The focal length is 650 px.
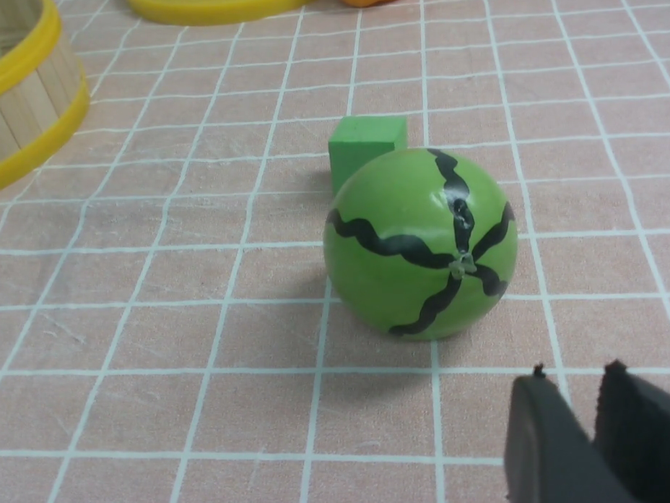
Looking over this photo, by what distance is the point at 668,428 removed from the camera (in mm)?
92

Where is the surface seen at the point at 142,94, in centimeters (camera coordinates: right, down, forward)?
(-13.9, -11.4, 47.3)

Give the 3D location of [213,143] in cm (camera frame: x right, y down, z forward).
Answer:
(-7.7, -6.9, 41.6)

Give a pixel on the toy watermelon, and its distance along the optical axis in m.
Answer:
(420, 243), 0.236 m

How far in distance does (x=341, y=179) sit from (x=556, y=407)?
0.254 metres

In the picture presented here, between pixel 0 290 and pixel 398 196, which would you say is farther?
pixel 0 290

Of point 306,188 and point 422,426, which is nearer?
point 422,426

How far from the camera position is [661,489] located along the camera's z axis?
8.7 centimetres

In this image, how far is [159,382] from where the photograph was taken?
280 millimetres

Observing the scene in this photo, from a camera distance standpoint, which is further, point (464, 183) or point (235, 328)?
point (235, 328)

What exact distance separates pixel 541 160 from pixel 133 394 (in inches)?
9.60

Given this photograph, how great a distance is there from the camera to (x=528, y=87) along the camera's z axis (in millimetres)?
420

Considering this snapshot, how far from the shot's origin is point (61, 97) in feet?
1.417

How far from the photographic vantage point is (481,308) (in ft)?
0.832

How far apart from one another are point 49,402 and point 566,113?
12.55 inches

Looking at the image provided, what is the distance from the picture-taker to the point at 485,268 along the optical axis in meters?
0.242

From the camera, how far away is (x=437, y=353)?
27.5cm

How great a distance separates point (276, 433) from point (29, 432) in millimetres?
105
